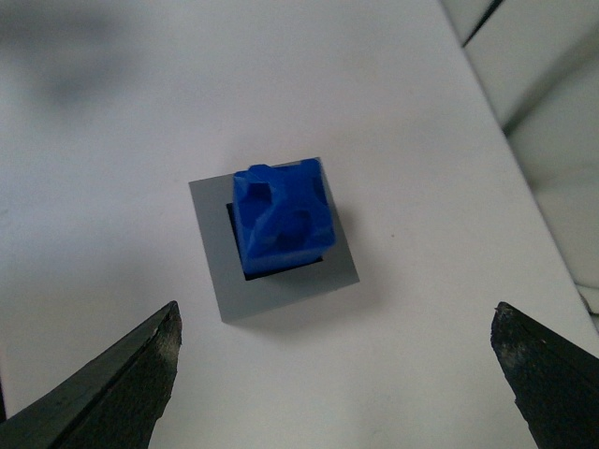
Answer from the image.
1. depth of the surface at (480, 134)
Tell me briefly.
410 mm, roughly.
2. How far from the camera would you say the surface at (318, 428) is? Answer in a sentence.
I'd say 287 mm.
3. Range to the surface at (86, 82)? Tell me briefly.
331 mm.
